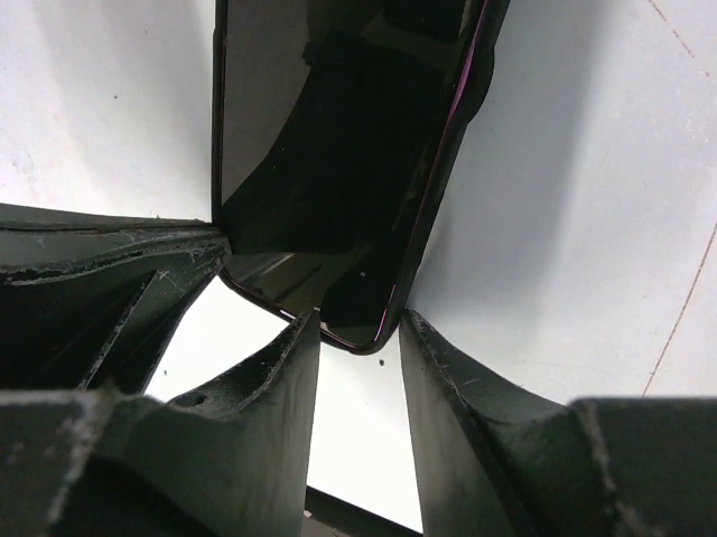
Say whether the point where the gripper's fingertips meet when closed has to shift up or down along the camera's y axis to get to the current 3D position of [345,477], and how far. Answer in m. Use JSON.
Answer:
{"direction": "down", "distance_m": 0.082}

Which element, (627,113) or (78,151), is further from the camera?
(78,151)

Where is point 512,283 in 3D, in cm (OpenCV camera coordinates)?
(4.4, 0.4, 12.9)

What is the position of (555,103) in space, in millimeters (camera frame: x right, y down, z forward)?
(46, -41, 105)

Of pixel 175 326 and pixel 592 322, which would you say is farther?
pixel 175 326

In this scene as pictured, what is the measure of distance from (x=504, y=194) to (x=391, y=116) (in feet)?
0.121

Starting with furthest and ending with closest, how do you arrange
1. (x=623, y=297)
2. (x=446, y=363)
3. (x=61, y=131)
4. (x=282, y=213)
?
(x=61, y=131), (x=282, y=213), (x=623, y=297), (x=446, y=363)

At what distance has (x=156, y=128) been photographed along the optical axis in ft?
0.545

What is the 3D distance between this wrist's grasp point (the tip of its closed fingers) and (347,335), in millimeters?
9

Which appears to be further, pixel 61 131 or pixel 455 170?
pixel 61 131

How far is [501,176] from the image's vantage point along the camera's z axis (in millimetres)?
117

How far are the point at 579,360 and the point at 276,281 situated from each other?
0.339ft

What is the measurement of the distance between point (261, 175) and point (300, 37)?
44 mm

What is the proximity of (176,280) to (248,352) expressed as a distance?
74mm

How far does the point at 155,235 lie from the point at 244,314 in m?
0.070

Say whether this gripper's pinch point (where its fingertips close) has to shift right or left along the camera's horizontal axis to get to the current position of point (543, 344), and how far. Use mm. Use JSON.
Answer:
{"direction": "right", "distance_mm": 56}

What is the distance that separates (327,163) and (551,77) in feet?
0.207

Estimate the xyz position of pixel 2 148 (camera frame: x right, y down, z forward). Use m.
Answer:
(-0.181, -0.062, 0.217)

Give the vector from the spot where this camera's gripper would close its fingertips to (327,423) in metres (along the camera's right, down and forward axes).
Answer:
(-0.015, 0.052, 0.049)

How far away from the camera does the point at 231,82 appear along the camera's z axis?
5.21 inches

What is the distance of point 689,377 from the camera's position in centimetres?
11.8

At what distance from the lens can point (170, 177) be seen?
17.4cm

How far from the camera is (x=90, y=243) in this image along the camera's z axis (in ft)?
0.345

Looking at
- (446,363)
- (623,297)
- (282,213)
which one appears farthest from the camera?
(282,213)

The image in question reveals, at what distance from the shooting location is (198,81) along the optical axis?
14.8 centimetres

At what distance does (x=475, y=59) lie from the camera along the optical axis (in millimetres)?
101

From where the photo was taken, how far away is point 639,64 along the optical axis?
94 mm
